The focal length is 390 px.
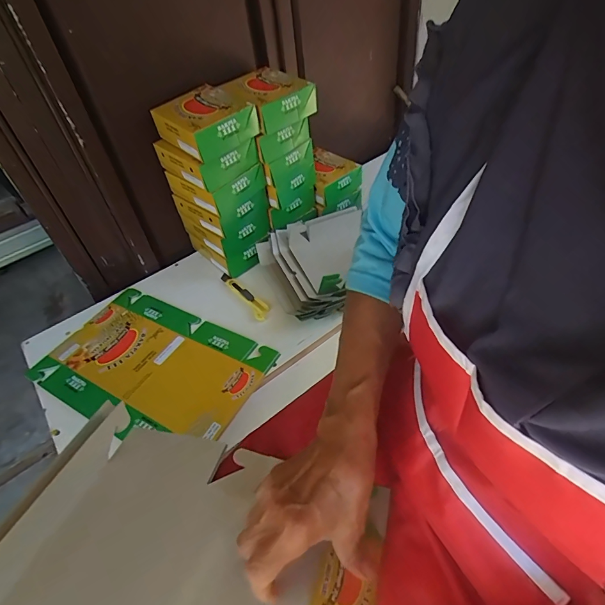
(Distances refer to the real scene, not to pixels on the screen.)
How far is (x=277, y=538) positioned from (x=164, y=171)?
69.8cm

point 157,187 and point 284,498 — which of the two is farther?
point 157,187

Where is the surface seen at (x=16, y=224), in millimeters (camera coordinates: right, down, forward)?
(-1130, -310, 1551)

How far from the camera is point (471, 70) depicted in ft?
0.71

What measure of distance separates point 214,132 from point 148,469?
0.51 metres

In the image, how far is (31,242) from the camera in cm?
159.2

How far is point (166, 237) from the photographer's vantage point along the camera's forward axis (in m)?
0.87

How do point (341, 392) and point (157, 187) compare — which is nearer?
point (341, 392)

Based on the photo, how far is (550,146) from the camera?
16.8 cm

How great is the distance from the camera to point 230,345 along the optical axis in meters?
0.71

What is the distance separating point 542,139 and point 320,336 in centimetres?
56.5

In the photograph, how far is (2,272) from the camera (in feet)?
5.16

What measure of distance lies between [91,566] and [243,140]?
633mm

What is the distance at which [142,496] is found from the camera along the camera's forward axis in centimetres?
45.6

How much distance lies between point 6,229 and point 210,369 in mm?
1378

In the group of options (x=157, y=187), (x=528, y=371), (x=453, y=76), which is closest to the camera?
(x=528, y=371)

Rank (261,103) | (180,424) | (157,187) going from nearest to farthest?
(180,424), (261,103), (157,187)

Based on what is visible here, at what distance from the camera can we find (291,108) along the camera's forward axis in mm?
705

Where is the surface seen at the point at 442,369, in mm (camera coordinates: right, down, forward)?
(99, 47, 276)

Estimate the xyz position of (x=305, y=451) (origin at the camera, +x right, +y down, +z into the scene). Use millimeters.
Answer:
(3, 132, 347)

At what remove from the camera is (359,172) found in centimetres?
91.9

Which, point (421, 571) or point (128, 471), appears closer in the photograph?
point (421, 571)

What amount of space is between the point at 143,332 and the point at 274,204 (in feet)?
1.20
